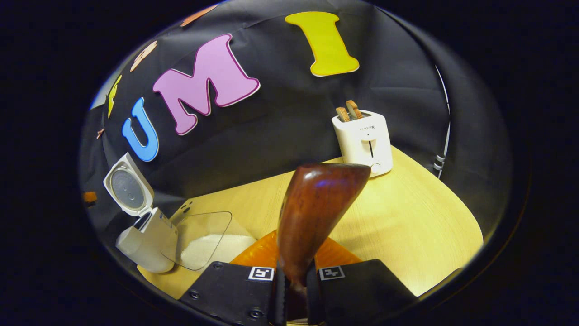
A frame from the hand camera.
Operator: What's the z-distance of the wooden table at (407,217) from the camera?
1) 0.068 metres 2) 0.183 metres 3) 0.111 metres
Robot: 2
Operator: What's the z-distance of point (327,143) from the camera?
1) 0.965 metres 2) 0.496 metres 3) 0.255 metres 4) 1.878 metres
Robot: 2
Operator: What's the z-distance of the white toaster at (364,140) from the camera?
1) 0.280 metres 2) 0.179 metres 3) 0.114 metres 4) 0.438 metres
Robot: 1
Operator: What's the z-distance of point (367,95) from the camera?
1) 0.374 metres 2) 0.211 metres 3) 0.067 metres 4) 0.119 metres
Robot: 1
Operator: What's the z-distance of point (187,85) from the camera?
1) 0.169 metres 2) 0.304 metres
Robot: 2
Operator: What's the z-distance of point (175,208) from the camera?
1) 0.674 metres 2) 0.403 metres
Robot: 1
